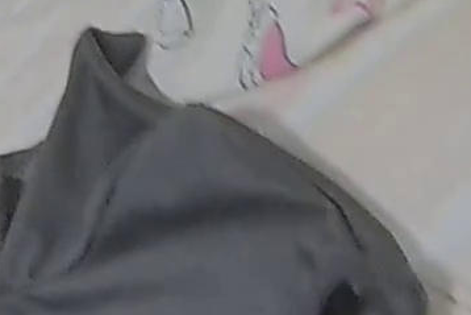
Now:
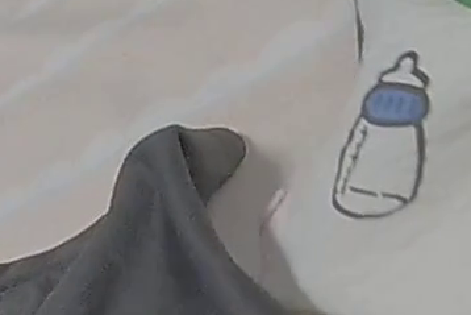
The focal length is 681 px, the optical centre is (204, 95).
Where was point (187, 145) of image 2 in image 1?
[101, 40]
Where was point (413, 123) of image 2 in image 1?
out of view
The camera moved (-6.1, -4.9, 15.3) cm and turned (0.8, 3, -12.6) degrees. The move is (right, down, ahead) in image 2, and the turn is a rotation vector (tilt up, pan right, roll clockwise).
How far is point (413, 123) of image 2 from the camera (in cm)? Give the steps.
In image 1: out of view, so can't triangulate
Estimated depth ≈ 14.0 cm
